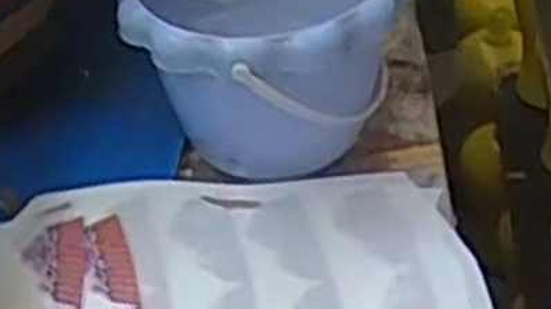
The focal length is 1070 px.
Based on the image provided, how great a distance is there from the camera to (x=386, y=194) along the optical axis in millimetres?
613

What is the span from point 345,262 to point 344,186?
58mm

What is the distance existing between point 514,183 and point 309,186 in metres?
0.610

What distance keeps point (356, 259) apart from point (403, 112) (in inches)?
5.45

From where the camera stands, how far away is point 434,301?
21.49 inches

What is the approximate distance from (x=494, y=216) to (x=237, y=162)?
674mm

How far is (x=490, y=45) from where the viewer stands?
158.3cm

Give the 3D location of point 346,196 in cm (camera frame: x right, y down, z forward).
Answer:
(4.0, 2.4, 61.0)

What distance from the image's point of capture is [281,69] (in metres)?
0.541

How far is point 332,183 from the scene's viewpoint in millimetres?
614

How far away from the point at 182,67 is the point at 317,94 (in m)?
0.071

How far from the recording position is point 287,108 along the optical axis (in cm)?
55.8

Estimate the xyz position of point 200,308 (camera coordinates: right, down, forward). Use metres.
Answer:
(-0.039, 0.079, 0.550)

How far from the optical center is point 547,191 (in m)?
1.168

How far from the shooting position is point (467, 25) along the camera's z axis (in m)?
1.757

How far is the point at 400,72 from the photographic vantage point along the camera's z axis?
2.347 feet

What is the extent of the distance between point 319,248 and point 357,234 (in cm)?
2.4

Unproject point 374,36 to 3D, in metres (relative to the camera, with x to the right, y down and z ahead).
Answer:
(0.051, -0.060, 0.555)
